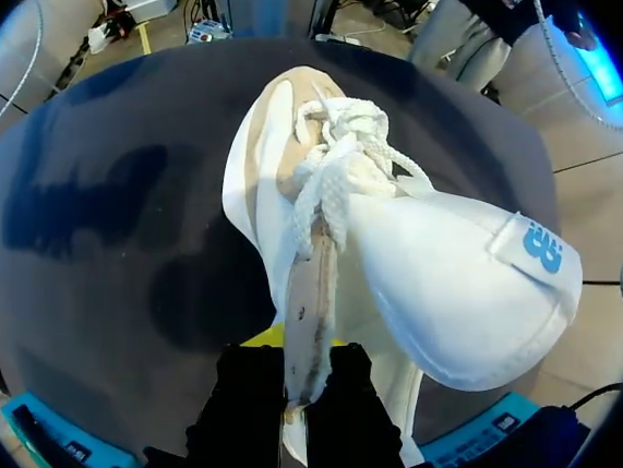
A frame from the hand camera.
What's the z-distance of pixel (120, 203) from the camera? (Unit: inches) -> 7.5 in.
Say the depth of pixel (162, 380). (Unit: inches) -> 7.2 in.
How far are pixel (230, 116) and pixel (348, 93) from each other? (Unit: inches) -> 5.7 in.
